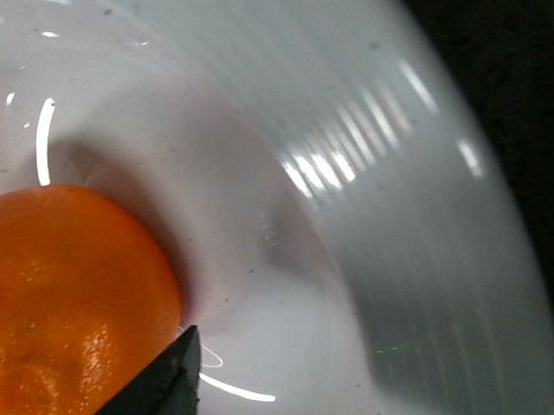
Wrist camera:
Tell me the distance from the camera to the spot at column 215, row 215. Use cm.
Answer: Approximately 12.2 centimeters.
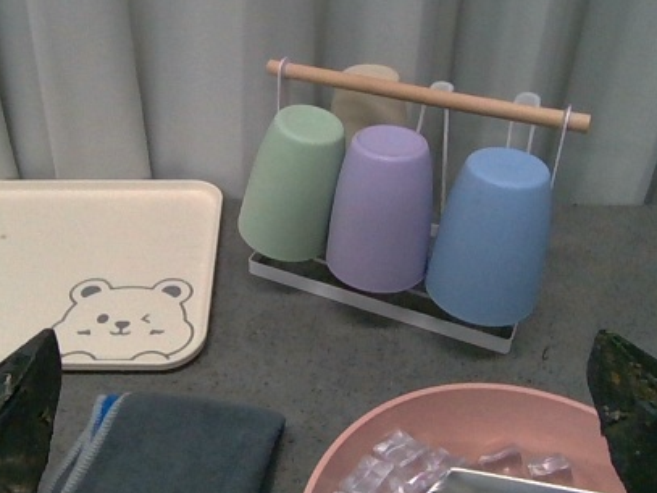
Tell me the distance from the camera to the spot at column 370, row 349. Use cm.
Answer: Approximately 50.6 centimeters.
